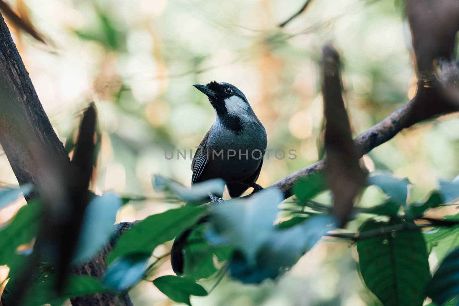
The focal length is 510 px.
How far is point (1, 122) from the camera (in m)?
0.33
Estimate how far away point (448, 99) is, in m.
0.24
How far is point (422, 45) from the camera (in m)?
0.23
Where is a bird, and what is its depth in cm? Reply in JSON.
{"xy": [226, 150], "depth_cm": 58.2}
